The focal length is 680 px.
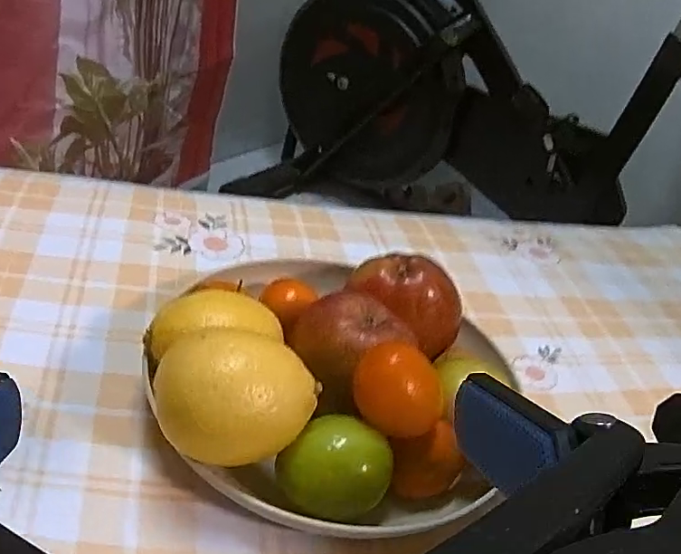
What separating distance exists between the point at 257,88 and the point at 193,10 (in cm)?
70.9

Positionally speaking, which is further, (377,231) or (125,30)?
(125,30)

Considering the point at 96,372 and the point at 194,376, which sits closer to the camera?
the point at 194,376

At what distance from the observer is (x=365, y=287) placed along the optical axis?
36.1 cm

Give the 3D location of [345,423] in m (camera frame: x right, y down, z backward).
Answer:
(0.003, 0.060, -0.277)

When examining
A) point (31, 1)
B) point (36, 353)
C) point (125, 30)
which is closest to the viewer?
point (36, 353)

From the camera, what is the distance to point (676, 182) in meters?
1.383

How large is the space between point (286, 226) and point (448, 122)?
3.145 feet

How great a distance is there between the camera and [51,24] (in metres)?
0.700

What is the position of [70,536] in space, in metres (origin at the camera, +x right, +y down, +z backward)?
(-0.106, 0.109, -0.247)

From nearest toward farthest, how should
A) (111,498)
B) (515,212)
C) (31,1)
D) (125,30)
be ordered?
(111,498) → (31,1) → (125,30) → (515,212)

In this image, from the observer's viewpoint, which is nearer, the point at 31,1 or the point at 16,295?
the point at 16,295

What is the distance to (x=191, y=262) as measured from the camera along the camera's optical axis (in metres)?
0.433

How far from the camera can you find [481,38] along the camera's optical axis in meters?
1.282

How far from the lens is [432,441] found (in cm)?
28.8

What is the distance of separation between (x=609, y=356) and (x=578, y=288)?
0.083 m

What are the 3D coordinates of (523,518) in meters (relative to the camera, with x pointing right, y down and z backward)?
(0.023, 0.029, -0.077)

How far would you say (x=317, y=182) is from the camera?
162.5 centimetres

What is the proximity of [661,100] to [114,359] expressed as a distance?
3.600 ft

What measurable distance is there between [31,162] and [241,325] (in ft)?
1.955

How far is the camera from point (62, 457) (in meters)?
0.280

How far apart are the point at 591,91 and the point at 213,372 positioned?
140.4 cm

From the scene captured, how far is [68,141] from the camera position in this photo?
0.816 meters
